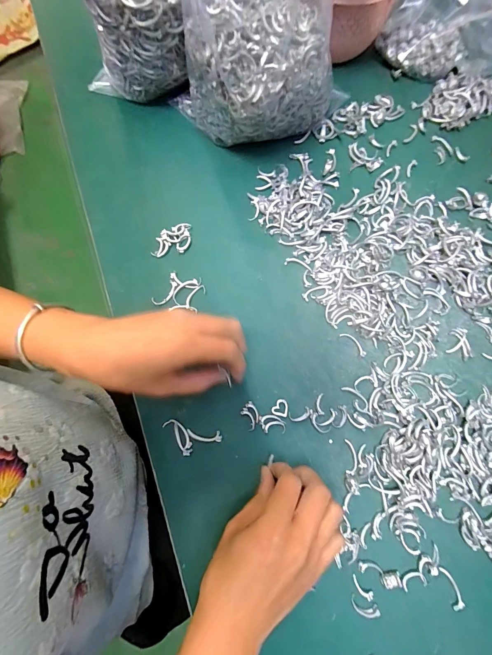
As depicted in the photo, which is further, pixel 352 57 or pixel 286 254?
pixel 352 57

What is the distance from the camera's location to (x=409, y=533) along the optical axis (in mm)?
259

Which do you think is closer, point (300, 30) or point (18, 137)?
point (300, 30)

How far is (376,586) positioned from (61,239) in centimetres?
125.3

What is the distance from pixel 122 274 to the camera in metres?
0.325

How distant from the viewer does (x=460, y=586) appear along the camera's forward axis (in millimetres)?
250

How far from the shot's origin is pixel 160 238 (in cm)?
32.6

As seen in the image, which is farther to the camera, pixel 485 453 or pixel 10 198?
pixel 10 198

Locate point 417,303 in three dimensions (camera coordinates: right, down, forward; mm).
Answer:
(173, -24, 310)

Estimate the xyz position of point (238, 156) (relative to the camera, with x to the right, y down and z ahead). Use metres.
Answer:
(-0.009, -0.197, 0.354)

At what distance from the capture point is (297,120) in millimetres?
324

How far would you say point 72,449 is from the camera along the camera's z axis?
9.43 inches

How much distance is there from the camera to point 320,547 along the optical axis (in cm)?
21.6

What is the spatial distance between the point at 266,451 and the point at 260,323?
0.395 ft

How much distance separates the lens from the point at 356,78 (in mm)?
372

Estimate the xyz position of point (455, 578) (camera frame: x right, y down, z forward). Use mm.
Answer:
(171, 206, 252)

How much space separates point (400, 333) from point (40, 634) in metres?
0.333

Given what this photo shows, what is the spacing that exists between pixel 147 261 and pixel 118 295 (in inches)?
1.84

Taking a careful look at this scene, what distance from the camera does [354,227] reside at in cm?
32.9

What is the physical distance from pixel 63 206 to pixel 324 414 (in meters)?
1.215

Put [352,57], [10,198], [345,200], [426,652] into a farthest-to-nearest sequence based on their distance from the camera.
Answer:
[10,198] → [352,57] → [345,200] → [426,652]

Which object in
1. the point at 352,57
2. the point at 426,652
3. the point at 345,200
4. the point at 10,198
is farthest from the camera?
the point at 10,198

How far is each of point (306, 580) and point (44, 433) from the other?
21.1 cm
